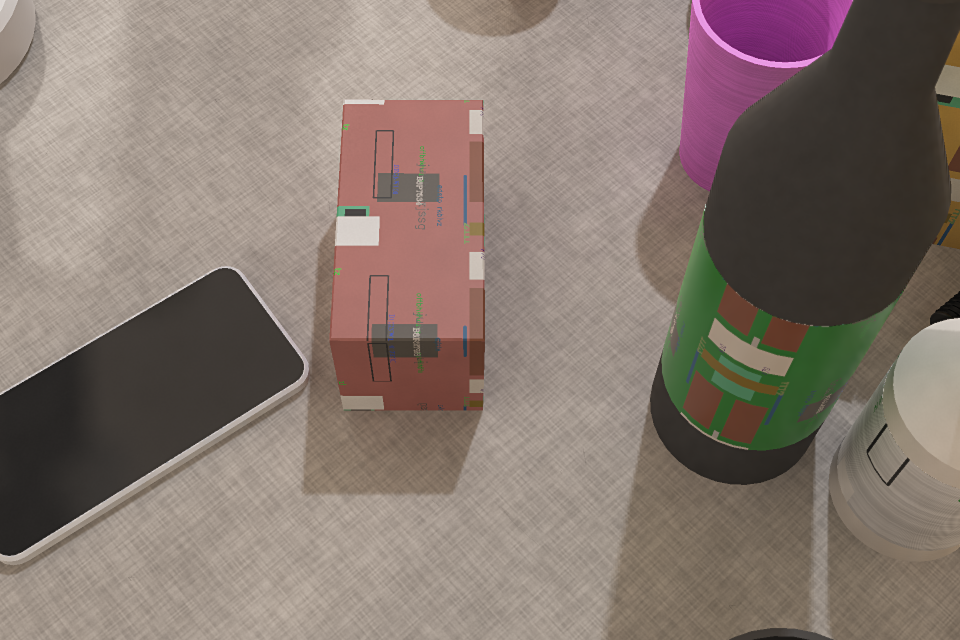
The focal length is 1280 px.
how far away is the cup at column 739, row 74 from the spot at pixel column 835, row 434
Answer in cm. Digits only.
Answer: 16.8
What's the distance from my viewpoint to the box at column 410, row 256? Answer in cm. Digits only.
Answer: 54.2
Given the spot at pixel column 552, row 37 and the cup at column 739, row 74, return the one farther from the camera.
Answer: spot at pixel column 552, row 37
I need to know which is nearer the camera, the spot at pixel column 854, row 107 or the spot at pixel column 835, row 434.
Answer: spot at pixel column 854, row 107
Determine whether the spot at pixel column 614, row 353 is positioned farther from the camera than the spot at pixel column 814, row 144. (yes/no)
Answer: yes
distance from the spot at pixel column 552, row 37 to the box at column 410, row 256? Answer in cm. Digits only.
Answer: 20.7
